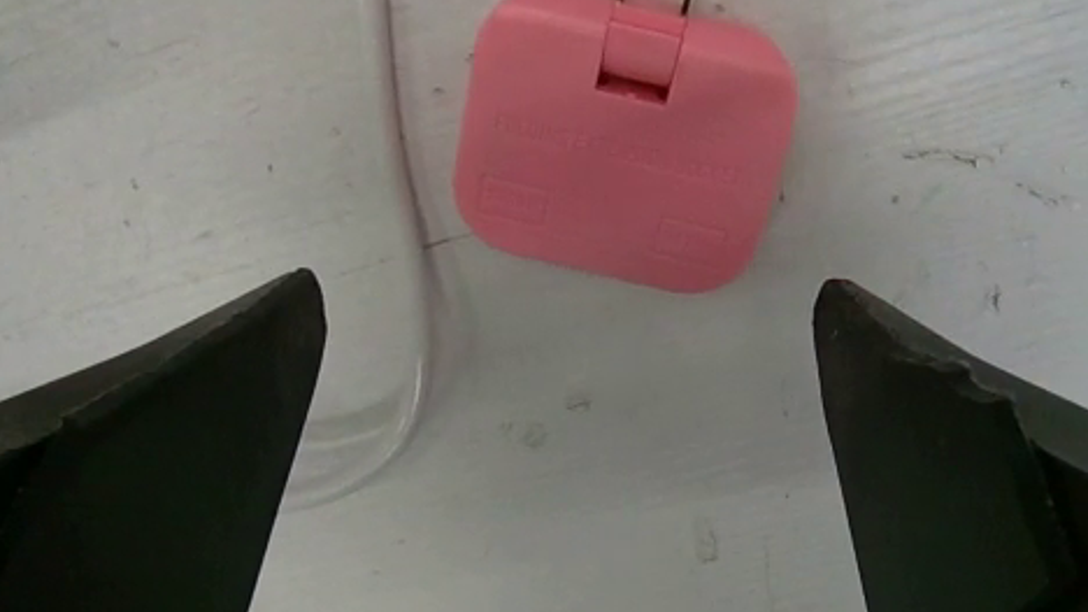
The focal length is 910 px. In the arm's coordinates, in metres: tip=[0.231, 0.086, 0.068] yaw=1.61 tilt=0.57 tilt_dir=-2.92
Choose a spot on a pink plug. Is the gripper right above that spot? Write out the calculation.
Pink plug: at (626, 138)
Spot straight below the gripper: (598, 214)
Offset right in the picture ≈ 0.005 m
Offset up in the picture ≈ 0.017 m
Picture right, in the arm's axes = (cos(yaw), sin(yaw)) = (cos(1.61), sin(1.61)) = (-0.039, 0.999)
Picture up, in the arm's axes = (-sin(yaw), cos(yaw)) = (-0.999, -0.039)
Move = offset right × picture right + offset up × picture up = 0.005 × (-0.039, 0.999) + 0.017 × (-0.999, -0.039) = (-0.017, 0.004) m
New position = tip + move = (0.231, 0.086) + (-0.017, 0.004) = (0.214, 0.090) m
Distance to move = √((-0.017)² + 0.004²) = 0.017 m
Lined up (within 0.02 m)? 0.017 < 0.02, so yes
